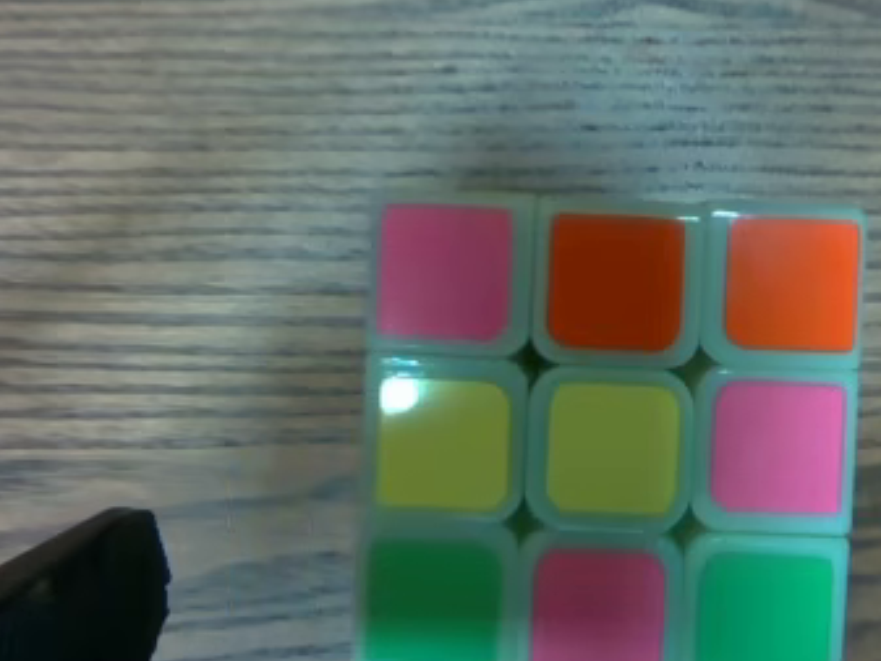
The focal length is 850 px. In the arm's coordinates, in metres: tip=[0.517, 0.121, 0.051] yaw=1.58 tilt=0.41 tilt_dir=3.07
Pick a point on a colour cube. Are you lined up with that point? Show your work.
Colour cube: at (615, 408)
Going straight down, the gripper lands at: (550, 558)
Gap right in the image ≈ 0.007 m
Gap up in the image ≈ 0.017 m
Image right, in the arm's axes = (cos(yaw), sin(yaw)) = (cos(1.58), sin(1.58)) = (-0.009, 1.000)
Image up, in the arm's axes = (-sin(yaw), cos(yaw)) = (-1.000, -0.009)
Move = gap right * image right + gap up * image up = 0.007 * (-0.009, 1.000) + 0.017 * (-1.000, -0.009) = (-0.017, 0.007) m
New position = tip + move = (0.517, 0.121) + (-0.017, 0.007) = (0.500, 0.128) m
Distance to move = sqrt((-0.017)^2 + 0.007^2) = 0.018 m
Lined up (within 0.02 m)? 0.018 < 0.02, so yes
